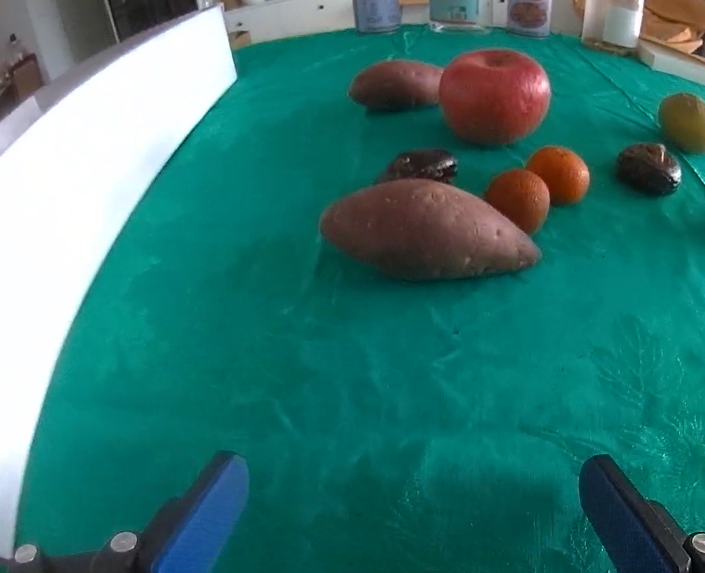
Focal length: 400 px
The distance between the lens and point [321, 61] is 41.1 cm.
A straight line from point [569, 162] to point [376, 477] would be 16.8 cm long.
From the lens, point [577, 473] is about 10.1 cm away.
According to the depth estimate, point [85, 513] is 11.6 cm from the camera.
